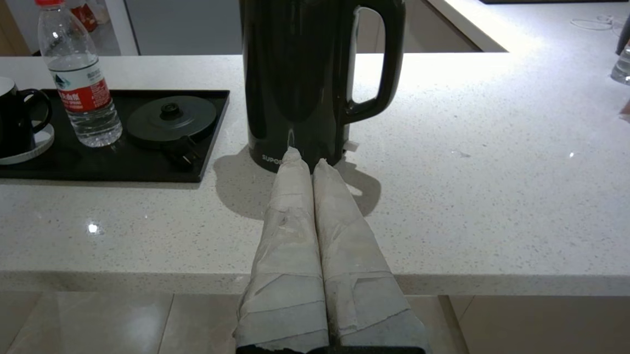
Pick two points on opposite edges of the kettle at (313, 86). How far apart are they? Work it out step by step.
True size ~ 17.1 cm
Endpoints: (245, 86), (396, 86)
Apparent size = 396 - 245 = 151 px
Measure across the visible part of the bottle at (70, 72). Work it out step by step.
True size ~ 6.0 cm
Endpoints: (54, 80), (98, 61)
Apparent size = sqrt((98 - 54)**2 + (80 - 61)**2) = 48 px
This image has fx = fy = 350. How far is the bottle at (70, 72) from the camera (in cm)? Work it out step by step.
Depth = focal length * true size / apparent size = 350 * 6.0 / 48 = 43.8 cm
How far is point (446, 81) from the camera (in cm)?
66.2
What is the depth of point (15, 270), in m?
0.360
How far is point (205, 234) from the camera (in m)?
0.391
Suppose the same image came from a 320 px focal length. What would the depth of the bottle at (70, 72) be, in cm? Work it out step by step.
Depth = focal length * true size / apparent size = 320 * 6.0 / 48 = 40.0 cm
